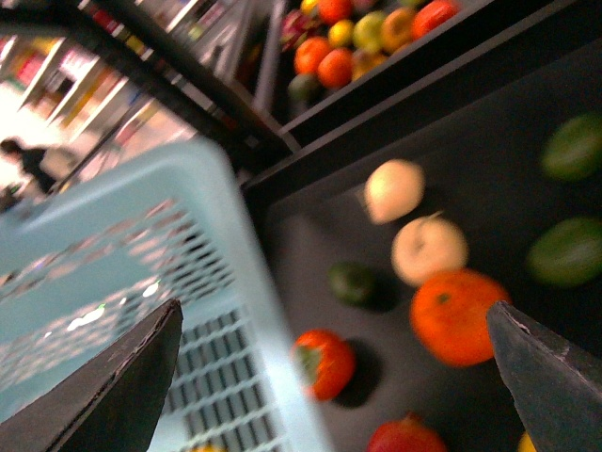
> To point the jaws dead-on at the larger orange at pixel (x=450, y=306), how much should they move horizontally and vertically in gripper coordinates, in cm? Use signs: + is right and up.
(13.4, -17.2)
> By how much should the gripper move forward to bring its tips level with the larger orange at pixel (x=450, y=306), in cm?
19.8
